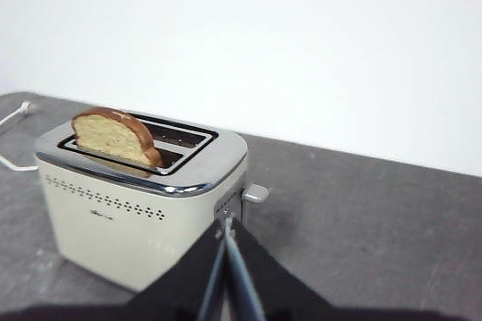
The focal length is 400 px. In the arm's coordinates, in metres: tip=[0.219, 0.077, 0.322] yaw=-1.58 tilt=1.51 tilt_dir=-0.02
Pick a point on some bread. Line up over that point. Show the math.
Bread: pixel (105, 130)
Where the gripper would land: below the image
Gap right in the image ≈ -0.127 m
Gap up in the image ≈ 0.309 m
Image right, in the arm's axes = (cos(yaw), sin(yaw)) = (cos(-1.58), sin(-1.58)) = (-0.009, -1.000)
Image up, in the arm's axes = (-sin(yaw), cos(yaw)) = (1.000, -0.009)
Move = gap right * image right + gap up * image up = -0.127 * (-0.009, -1.000) + 0.309 * (1.000, -0.009) = (0.310, 0.124) m
New position = tip + move = (0.219, 0.077) + (0.310, 0.124) = (0.529, 0.201) m
Length of the move = sqrt(0.310^2 + 0.124^2) = 0.334 m
Lined up before moving (within 0.02 m)? 0.334 >= 0.02, so no
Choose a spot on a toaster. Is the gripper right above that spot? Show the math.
Toaster: pixel (126, 218)
Where the gripper would land: below the image
Gap right in the image ≈ -0.098 m
Gap up in the image ≈ 0.265 m
Image right, in the arm's axes = (cos(yaw), sin(yaw)) = (cos(-1.58), sin(-1.58)) = (-0.009, -1.000)
Image up, in the arm's axes = (-sin(yaw), cos(yaw)) = (1.000, -0.009)
Move = gap right * image right + gap up * image up = -0.098 * (-0.009, -1.000) + 0.265 * (1.000, -0.009) = (0.266, 0.096) m
New position = tip + move = (0.219, 0.077) + (0.266, 0.096) = (0.485, 0.173) m
Length of the move = sqrt(0.266^2 + 0.096^2) = 0.283 m
Lined up (within 0.02 m)? 0.283 >= 0.02, so no
